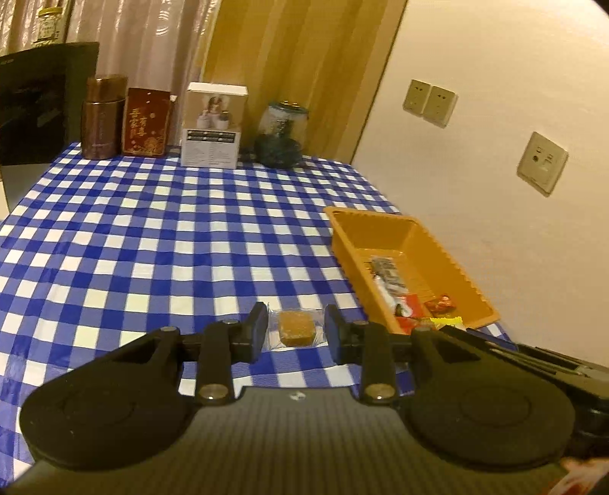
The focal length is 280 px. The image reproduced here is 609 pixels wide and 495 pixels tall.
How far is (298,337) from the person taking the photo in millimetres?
140

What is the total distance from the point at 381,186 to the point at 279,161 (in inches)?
11.51

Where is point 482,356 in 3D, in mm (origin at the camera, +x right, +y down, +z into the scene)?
(57, 35, 67)

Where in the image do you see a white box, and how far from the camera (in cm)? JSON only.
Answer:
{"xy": [213, 126], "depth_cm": 56.6}

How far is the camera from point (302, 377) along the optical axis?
0.893 feet

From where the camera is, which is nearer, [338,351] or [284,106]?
[338,351]

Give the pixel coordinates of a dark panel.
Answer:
(42, 103)

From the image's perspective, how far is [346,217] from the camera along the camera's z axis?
1.534 ft

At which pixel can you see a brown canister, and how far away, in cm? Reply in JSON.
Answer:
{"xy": [101, 118], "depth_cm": 47.7}

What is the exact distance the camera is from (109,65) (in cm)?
102.7

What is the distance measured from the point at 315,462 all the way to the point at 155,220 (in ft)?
1.476

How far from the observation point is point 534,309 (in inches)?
13.84

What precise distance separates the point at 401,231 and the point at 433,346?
0.467 meters

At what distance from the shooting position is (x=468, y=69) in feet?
1.508

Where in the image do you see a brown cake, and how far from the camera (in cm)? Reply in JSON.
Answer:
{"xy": [296, 328], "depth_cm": 14.4}

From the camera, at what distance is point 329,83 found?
70.9 centimetres

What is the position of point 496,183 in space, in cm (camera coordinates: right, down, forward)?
(38.1, -10.8, 43.6)

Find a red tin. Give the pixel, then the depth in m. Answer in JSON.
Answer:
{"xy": [147, 122], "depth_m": 0.536}

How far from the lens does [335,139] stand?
830 mm

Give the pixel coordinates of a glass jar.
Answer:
[284, 133]

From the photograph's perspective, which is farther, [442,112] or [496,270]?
[442,112]

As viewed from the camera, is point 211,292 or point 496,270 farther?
point 496,270

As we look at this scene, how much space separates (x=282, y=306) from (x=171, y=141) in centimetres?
55.9
